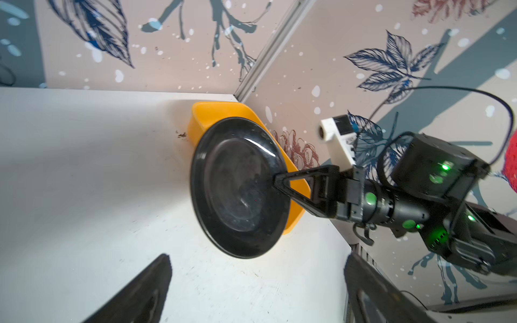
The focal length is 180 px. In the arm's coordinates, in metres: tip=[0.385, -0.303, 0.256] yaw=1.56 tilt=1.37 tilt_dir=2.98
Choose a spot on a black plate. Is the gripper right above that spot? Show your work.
Black plate: pixel (241, 209)
Going straight down, the gripper lands: below the image
Offset right in the image ~ 0.034 m
Offset up in the image ~ 0.085 m
Image right, in the arm's axes = (cos(yaw), sin(yaw)) = (cos(1.56), sin(1.56)) = (0.011, 1.000)
Image up, in the arm's axes = (-sin(yaw), cos(yaw)) = (-1.000, 0.011)
Move = offset right * image right + offset up * image up = 0.034 * (0.011, 1.000) + 0.085 * (-1.000, 0.011) = (-0.085, 0.035) m
Target = tip + move = (0.385, -0.303) + (-0.085, 0.035) = (0.300, -0.268) m
Distance to move = sqrt((-0.085)**2 + 0.035**2) = 0.092 m
Lined up (within 0.02 m)? 0.092 >= 0.02, so no
